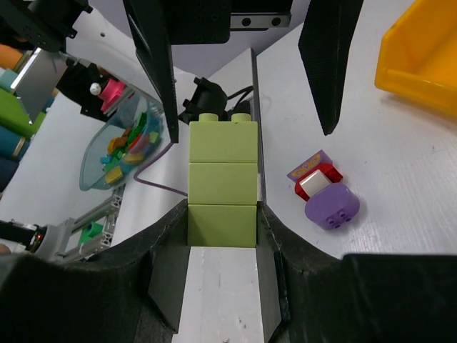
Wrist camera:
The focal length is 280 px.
If you pan a magnifier downward starting at the photo's top edge, which of the yellow-green lego at pixel (223,150) or the purple brick at pixel (332,207) does it pass over first?
The yellow-green lego
Which side of the purple brick at pixel (332,207), right or left from the camera's view, can a gripper come in from sideways with no risk of bumping the yellow-green lego at pixel (223,150)?
Right
Which side of the purple brick at pixel (332,207) needs a block so the small yellow-green studded plastic brick at pixel (216,225) can't slide sideways into it, left or right, from the camera's view?
Left
